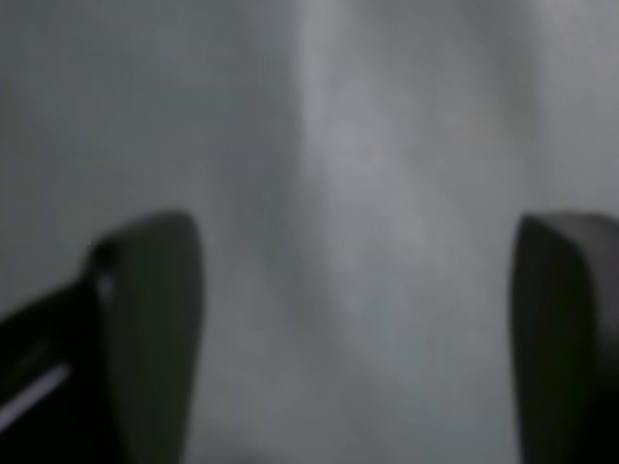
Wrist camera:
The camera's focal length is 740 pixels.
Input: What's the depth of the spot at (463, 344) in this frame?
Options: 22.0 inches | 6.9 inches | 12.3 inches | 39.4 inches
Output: 6.9 inches
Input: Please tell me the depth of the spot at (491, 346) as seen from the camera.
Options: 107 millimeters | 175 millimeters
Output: 175 millimeters
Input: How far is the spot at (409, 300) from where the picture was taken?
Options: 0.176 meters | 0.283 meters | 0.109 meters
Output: 0.176 meters
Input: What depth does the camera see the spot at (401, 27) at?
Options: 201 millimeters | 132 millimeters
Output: 201 millimeters
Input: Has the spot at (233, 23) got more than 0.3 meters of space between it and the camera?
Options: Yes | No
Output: No
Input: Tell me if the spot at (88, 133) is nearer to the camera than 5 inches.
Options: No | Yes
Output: No
